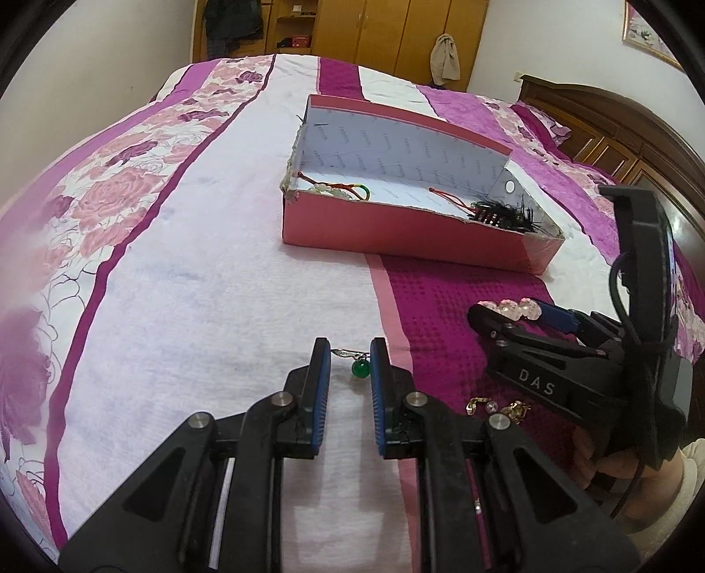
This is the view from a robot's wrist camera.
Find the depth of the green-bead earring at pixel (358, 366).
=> The camera is 12.6 centimeters from the green-bead earring at pixel (358, 366).
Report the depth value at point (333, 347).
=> Its depth is about 14.0 centimeters.
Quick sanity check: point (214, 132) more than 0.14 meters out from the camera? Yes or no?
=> yes
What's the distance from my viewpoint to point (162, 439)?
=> It's 8.8 centimeters away.
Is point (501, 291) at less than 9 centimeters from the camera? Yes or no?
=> no
